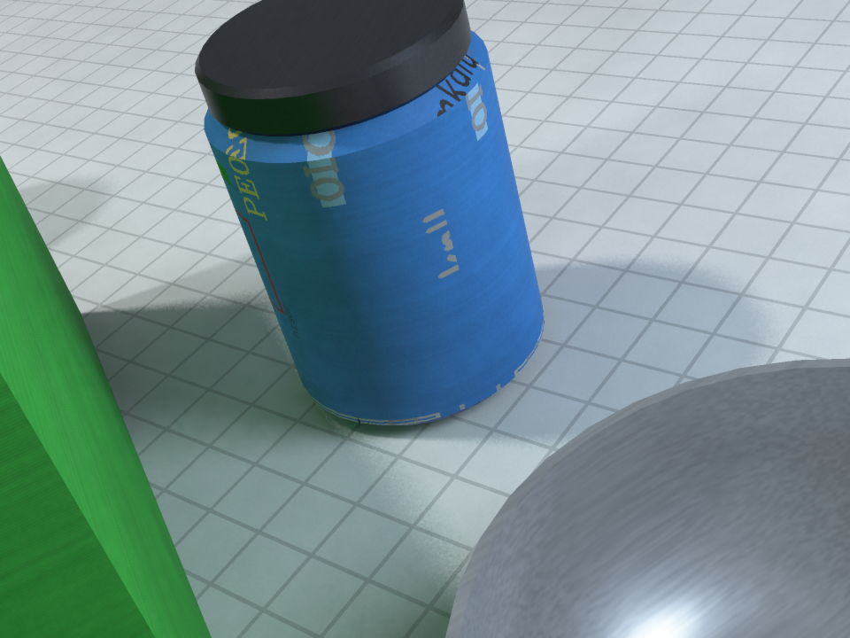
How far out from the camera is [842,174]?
0.45 metres

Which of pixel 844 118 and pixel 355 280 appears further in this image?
pixel 844 118

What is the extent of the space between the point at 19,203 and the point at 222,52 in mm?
117

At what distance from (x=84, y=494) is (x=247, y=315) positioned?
27.3 cm

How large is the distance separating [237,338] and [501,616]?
21.3 cm

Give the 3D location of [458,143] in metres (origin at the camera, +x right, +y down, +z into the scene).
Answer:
(0.009, -0.050, 0.336)

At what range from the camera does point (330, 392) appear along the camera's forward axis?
1.266ft

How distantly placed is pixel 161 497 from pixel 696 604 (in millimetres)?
182

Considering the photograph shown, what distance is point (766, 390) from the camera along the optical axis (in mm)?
293

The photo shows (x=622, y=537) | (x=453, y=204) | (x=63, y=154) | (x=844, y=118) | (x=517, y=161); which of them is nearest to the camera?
(x=622, y=537)

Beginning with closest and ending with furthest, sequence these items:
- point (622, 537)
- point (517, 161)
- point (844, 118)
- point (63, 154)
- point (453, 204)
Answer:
point (622, 537) → point (453, 204) → point (844, 118) → point (517, 161) → point (63, 154)

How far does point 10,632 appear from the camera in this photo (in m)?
0.18

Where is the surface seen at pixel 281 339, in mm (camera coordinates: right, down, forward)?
(-54, 8, 445)

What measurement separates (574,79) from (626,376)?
0.22m

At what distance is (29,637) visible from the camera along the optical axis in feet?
0.60

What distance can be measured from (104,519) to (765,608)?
172 millimetres

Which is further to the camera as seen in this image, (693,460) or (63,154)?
(63,154)

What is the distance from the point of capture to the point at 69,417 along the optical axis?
0.23m

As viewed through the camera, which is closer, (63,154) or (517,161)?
(517,161)

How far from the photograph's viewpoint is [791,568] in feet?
0.97

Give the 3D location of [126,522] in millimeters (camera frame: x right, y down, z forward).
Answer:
(-61, 42, 242)

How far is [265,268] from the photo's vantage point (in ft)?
1.20

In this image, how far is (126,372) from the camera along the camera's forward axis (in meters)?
0.45
